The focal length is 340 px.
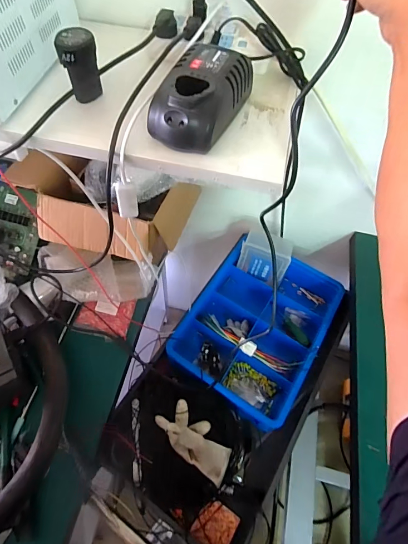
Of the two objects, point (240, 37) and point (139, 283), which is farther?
point (139, 283)

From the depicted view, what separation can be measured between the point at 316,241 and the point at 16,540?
2.896 feet

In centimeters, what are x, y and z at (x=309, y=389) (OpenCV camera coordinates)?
(24.0, 26.4, 81.9)

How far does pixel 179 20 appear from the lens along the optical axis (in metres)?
0.493

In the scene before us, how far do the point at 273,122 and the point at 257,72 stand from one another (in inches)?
4.42

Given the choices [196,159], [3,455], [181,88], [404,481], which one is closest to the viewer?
[404,481]

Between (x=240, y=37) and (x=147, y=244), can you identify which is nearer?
(x=240, y=37)

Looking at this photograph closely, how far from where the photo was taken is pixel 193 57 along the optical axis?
39.8 cm

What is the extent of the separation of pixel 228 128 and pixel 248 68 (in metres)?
0.077

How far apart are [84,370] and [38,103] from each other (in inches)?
19.24

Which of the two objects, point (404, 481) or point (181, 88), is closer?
point (404, 481)

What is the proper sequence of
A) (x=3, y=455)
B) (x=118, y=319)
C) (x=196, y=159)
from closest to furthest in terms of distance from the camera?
1. (x=196, y=159)
2. (x=3, y=455)
3. (x=118, y=319)

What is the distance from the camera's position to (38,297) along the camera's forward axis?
708 mm

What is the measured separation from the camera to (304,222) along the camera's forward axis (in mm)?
881

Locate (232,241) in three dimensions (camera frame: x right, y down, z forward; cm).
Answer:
(8.6, -9.7, 103.2)

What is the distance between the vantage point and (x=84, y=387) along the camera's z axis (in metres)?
0.664

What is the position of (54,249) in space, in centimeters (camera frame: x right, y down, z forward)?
(-33.8, -5.4, 75.0)

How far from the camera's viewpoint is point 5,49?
37.7cm

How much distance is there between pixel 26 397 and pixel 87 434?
146mm

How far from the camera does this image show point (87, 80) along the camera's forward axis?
424 millimetres

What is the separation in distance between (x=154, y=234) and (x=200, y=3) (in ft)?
1.310

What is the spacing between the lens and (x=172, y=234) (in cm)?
71.8

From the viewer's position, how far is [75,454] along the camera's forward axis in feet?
2.019
